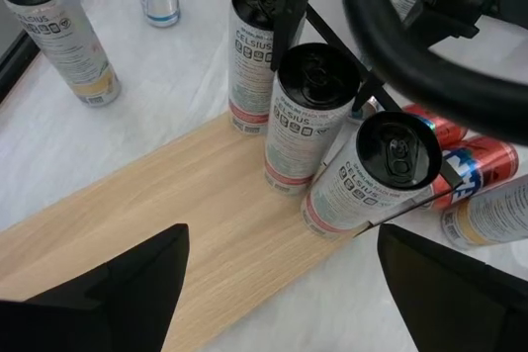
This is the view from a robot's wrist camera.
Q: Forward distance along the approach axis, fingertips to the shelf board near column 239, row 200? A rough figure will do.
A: The along-axis distance from the fingertips to the shelf board near column 239, row 200 works out to 0.21m.
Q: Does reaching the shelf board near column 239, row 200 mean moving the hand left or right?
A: In the photo, the shelf board near column 239, row 200 is found to the left of the gripper.
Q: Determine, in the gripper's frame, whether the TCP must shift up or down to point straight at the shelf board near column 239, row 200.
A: In gripper coordinates, pointing straight at the shelf board near column 239, row 200 requires the gripper to move down.
